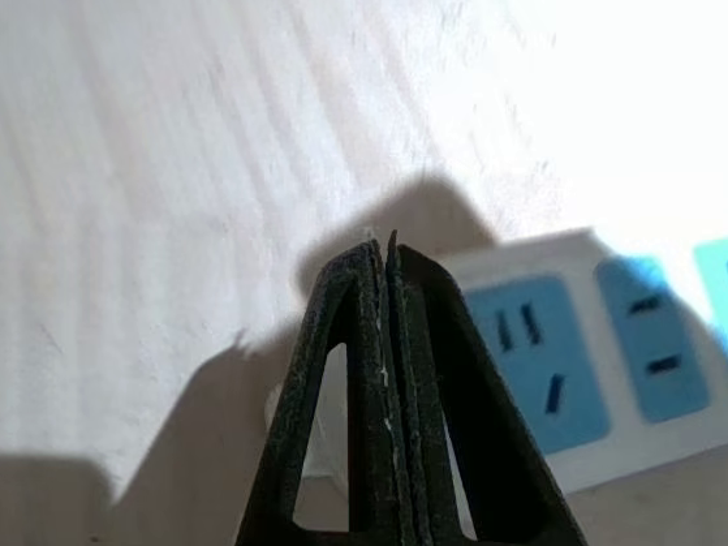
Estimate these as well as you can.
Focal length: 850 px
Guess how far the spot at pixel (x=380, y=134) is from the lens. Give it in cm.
21.6 centimeters
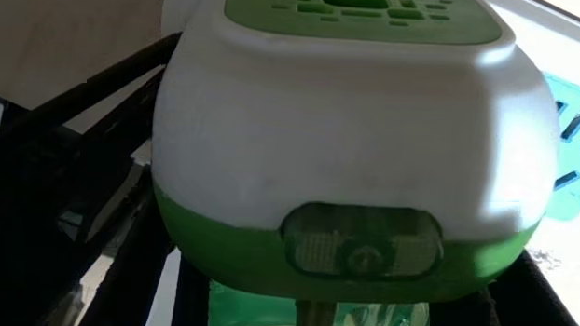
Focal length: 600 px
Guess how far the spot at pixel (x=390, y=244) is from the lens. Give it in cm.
7.1 centimeters
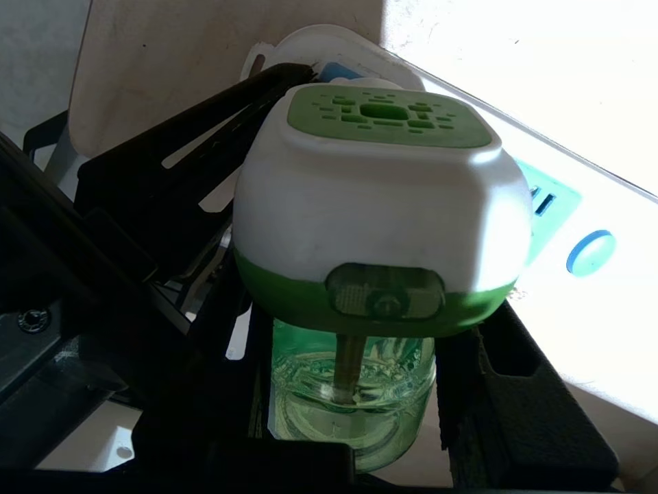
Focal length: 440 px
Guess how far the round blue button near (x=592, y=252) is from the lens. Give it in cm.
17.3 centimeters
